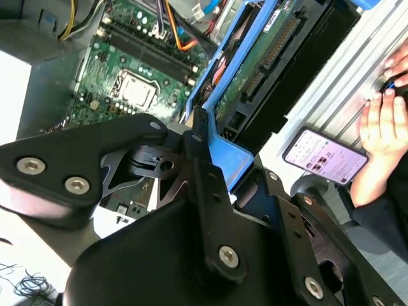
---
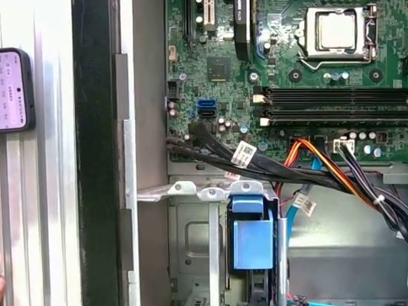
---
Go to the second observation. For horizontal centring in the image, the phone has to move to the right.
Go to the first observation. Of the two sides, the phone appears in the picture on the right.
